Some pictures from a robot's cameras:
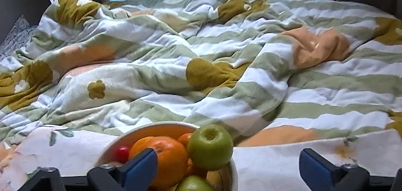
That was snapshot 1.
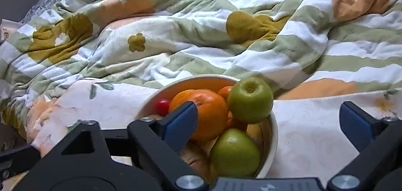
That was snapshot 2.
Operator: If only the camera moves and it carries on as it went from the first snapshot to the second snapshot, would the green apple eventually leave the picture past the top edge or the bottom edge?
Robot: the top edge
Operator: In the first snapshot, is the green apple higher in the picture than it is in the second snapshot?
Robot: no
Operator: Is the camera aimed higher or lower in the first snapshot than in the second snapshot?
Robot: higher
